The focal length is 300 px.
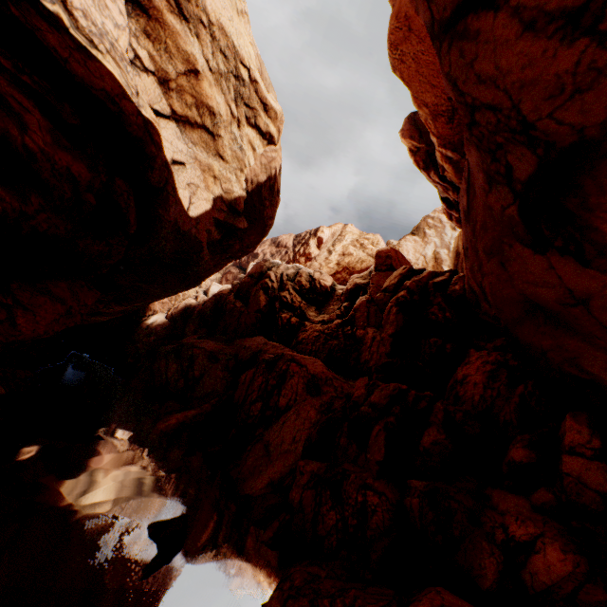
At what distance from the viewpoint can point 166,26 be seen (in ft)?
40.3

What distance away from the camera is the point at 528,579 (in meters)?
8.09

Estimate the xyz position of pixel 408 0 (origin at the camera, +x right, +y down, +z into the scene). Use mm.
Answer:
(3812, -11022, 11039)

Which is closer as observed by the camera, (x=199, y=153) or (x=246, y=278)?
(x=199, y=153)

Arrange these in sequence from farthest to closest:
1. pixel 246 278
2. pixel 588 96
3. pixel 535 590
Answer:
pixel 246 278 → pixel 535 590 → pixel 588 96

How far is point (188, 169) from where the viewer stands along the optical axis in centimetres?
1570

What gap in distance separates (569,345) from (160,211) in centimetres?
1512

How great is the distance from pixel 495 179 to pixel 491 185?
0.36 meters

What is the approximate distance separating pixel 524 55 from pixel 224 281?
42.9 metres

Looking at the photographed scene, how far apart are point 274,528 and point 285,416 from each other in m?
6.79

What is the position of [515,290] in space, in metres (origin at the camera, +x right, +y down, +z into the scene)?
(6.25, -0.38, 8.95)

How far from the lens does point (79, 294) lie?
29.5 feet

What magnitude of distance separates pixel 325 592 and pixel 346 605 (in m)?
0.93

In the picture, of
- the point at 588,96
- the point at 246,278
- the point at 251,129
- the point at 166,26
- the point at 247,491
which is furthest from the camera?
the point at 246,278

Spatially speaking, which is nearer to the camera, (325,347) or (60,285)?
(60,285)

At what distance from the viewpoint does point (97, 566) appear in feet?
31.0

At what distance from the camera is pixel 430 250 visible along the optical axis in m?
45.4

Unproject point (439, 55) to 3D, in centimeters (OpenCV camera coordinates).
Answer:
(257, -469, 573)

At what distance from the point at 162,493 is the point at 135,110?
15.6 metres

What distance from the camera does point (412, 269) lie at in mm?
26359

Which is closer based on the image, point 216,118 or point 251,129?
point 216,118

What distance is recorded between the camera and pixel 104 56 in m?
8.89

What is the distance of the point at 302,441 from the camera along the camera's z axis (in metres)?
17.0
